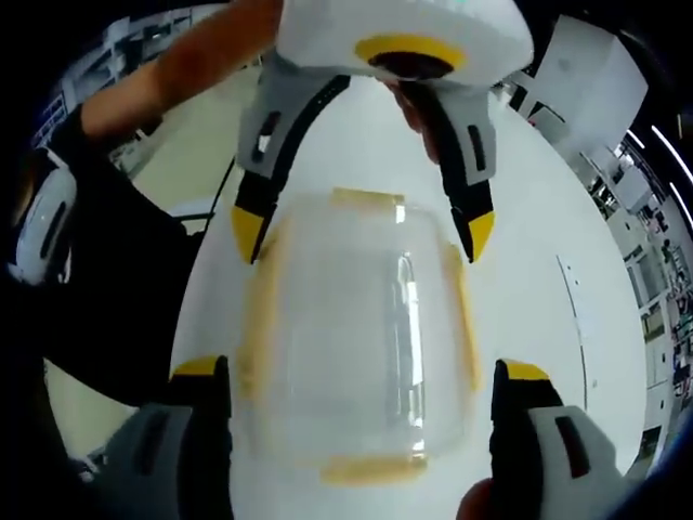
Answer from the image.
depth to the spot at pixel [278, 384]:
18.0 cm
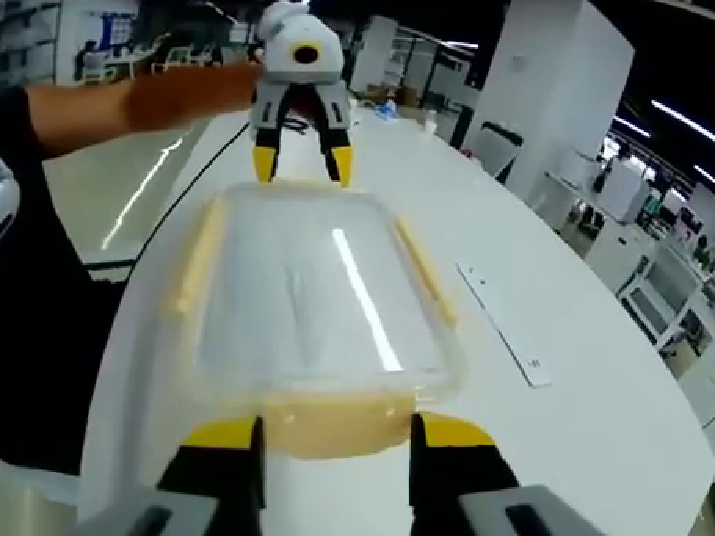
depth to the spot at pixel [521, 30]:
242.7 cm
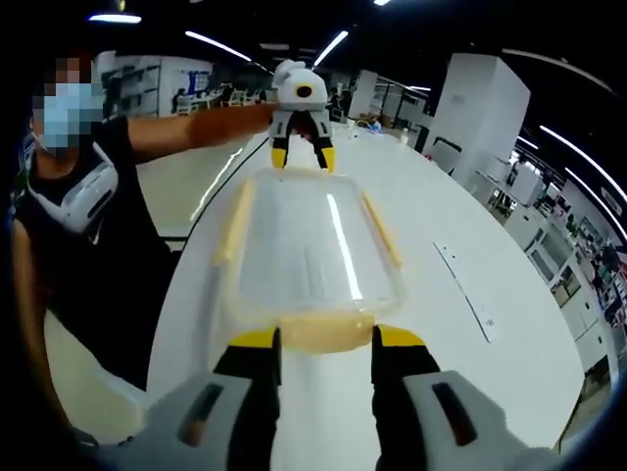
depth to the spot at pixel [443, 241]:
50.5 cm
